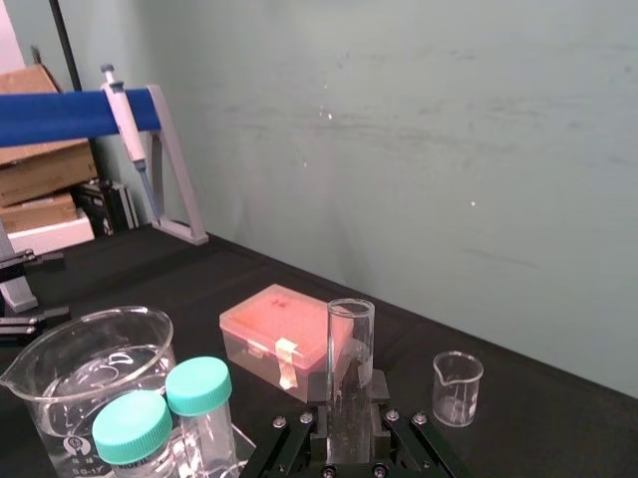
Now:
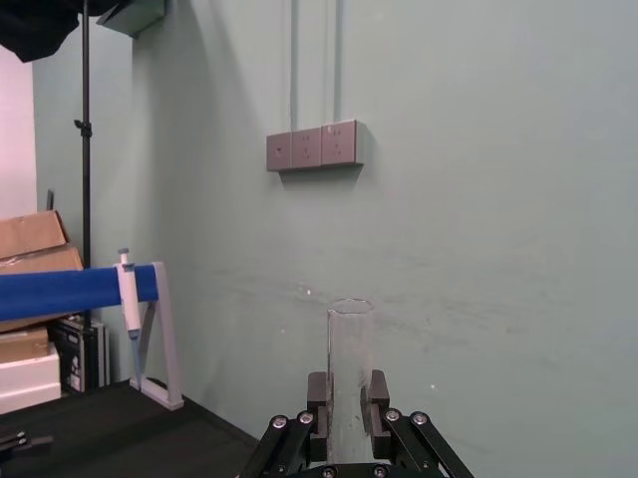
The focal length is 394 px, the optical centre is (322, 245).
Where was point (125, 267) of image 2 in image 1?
[113, 87]
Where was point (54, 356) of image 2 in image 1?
[84, 219]
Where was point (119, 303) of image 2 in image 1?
[116, 132]
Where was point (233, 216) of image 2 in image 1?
[235, 37]
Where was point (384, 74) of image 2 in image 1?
out of view
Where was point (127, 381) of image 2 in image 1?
[150, 224]
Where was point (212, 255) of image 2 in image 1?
[219, 90]
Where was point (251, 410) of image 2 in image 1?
[281, 251]
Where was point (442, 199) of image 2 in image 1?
out of view
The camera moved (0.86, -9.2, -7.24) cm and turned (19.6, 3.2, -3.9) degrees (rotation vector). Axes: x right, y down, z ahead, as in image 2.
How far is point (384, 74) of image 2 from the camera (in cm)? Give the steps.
Match in image 1: out of view, so can't triangulate
Depth by eye ≈ 78.9 cm
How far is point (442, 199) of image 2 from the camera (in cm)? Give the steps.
Match in image 1: out of view, so can't triangulate
Depth by eye ≈ 72.5 cm
